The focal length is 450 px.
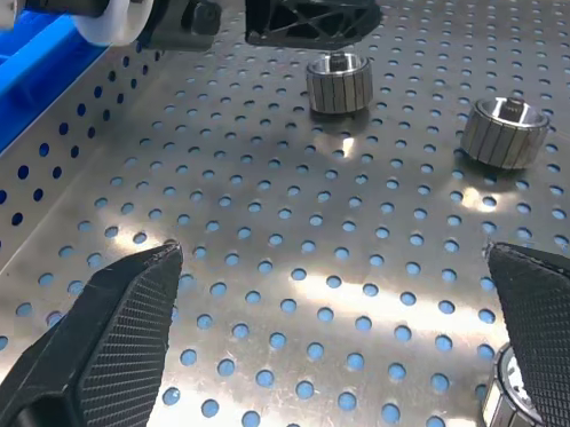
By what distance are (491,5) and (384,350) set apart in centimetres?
30.1

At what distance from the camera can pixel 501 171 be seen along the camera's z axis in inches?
9.37

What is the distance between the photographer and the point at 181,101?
28.4 centimetres

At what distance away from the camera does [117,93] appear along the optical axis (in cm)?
26.3

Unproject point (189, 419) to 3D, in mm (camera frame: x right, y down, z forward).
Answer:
(-34, 74, 163)

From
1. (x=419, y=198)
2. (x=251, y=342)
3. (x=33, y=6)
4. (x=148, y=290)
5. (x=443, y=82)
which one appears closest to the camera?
(x=148, y=290)

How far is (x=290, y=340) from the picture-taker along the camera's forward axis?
18.2 cm

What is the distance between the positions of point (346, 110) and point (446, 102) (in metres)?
0.065

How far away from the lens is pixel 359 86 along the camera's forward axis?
0.256 m

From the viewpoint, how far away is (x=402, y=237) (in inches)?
8.37

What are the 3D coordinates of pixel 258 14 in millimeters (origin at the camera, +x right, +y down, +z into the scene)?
(-11, -80, 181)

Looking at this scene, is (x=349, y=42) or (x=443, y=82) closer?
(x=349, y=42)

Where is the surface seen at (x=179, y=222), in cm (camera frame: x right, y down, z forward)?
(-5.2, 0.4, 22.3)

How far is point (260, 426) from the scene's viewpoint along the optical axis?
0.161 m

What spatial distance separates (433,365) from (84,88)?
0.691ft

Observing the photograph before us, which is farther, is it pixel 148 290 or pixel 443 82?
pixel 443 82

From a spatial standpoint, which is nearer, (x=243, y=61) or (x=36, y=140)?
(x=36, y=140)

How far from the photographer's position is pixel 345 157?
0.248 metres

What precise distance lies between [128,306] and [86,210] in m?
0.174

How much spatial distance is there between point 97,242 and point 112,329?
0.530 feet

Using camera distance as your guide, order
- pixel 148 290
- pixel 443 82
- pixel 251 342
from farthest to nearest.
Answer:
pixel 443 82
pixel 251 342
pixel 148 290

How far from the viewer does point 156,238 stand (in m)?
0.215

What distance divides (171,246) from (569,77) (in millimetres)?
295
